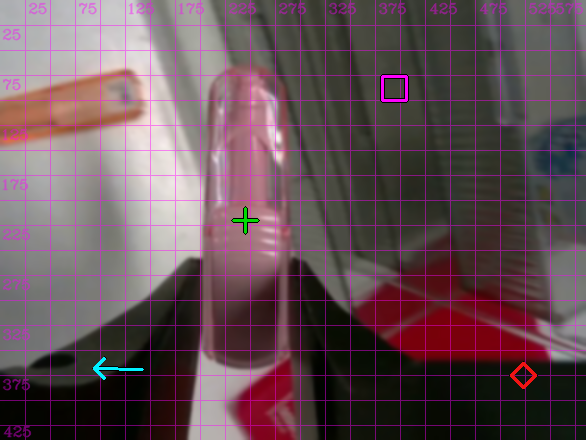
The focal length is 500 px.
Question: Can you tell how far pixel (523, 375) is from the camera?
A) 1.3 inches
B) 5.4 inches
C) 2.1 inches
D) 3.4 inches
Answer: A

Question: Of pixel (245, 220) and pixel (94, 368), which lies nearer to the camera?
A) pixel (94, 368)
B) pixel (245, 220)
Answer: A

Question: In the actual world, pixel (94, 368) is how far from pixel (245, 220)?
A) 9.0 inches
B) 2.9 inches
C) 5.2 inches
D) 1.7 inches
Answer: B

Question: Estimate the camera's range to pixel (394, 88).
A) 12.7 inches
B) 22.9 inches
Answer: A

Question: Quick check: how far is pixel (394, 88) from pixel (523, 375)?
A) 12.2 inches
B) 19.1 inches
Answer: A

